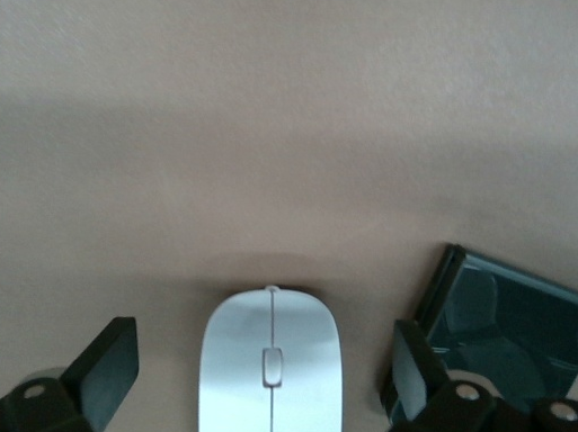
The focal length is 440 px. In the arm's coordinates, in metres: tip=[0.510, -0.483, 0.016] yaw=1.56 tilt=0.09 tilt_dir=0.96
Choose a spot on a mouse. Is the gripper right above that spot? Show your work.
Mouse: pixel (269, 368)
Spot straight below the gripper: (265, 340)
Error right in the image: about 0.001 m
Error up in the image: about -0.010 m
Image right, in the arm's axes = (cos(yaw), sin(yaw)) = (cos(1.56), sin(1.56)) = (0.011, 1.000)
Image up, in the arm's axes = (-sin(yaw), cos(yaw)) = (-1.000, 0.011)
Move = error right * image right + error up * image up = 0.001 * (0.011, 1.000) + (-0.010) * (-1.000, 0.011) = (0.010, 0.001) m
Goal = tip + move = (0.510, -0.483) + (0.010, 0.001) = (0.520, -0.482) m
Distance to move = sqrt(0.010^2 + 0.001^2) = 0.010 m
Lined up (within 0.02 m)? 0.010 < 0.02, so yes
